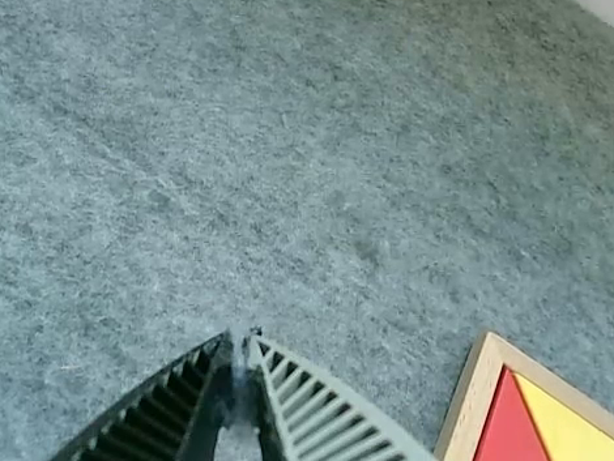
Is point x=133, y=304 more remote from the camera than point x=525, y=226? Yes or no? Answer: No
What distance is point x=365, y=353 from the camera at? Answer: 20.5 cm from the camera.
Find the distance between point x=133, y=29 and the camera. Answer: It's 24.2 cm away.
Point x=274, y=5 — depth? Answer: Roughly 28.5 cm from the viewpoint.
